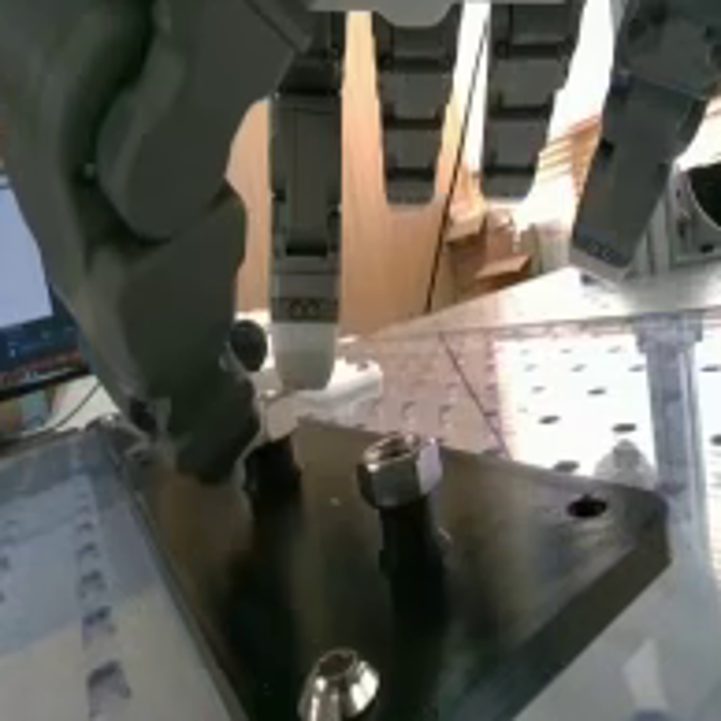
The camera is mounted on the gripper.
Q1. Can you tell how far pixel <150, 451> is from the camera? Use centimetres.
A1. approx. 23.2cm

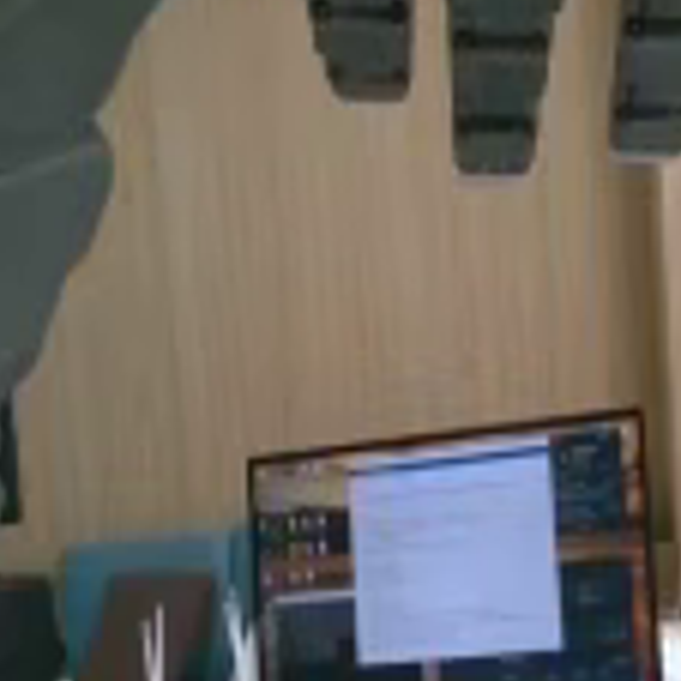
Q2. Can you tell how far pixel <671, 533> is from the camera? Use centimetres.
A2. approx. 238.8cm

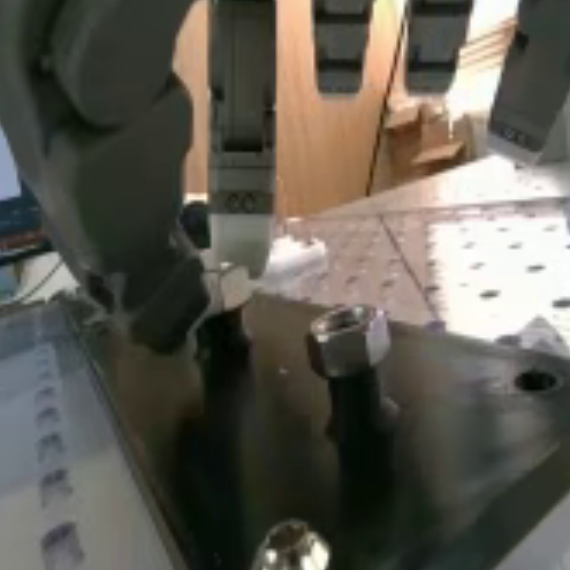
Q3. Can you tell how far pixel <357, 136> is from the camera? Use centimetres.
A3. approx. 324.4cm

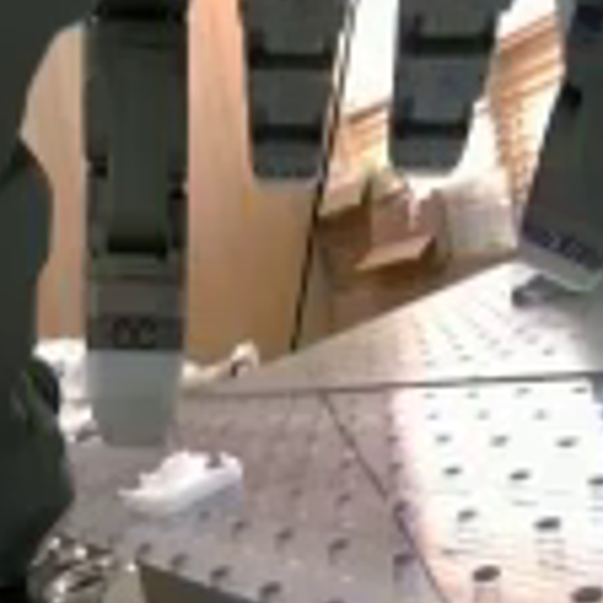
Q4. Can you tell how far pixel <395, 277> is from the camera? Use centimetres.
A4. approx. 329.1cm

